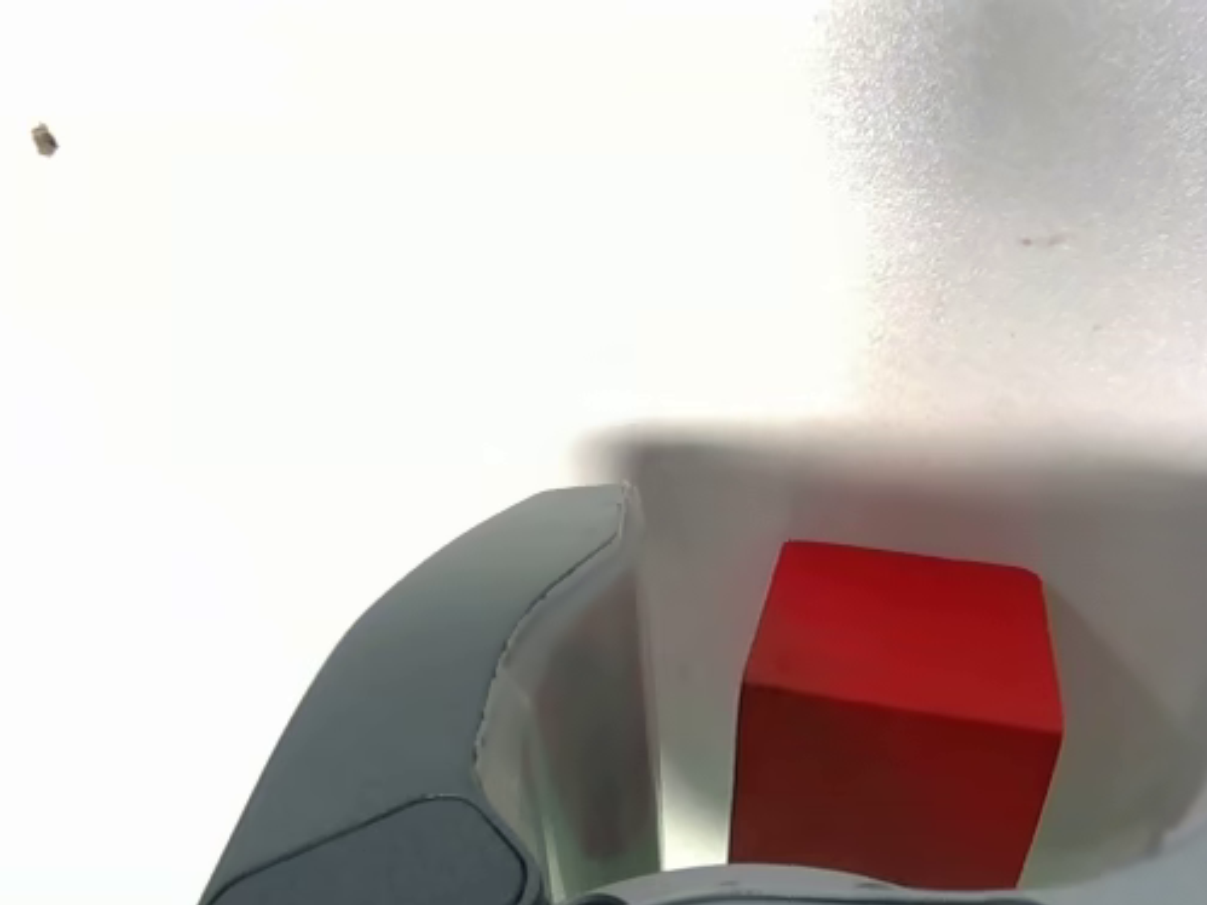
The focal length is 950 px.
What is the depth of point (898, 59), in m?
0.117
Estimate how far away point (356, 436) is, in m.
0.167
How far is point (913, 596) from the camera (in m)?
0.137
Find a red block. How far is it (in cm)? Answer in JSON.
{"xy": [903, 700], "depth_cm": 11.7}
